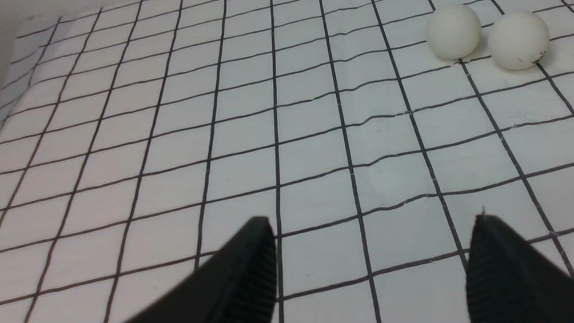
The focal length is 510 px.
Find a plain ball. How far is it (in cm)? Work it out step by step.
Location: (453, 29)
Edges: (426, 41), (481, 22)
Apparent size = √((481 - 426)² + (41 - 22)²) = 58 px
Actual size ≈ 4.1 cm
Depth = focal length · actual size / apparent size = 510 · 4.1 / 58 = 36.1 cm
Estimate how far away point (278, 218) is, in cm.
30.9
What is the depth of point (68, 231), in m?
0.332
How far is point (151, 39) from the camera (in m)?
0.503
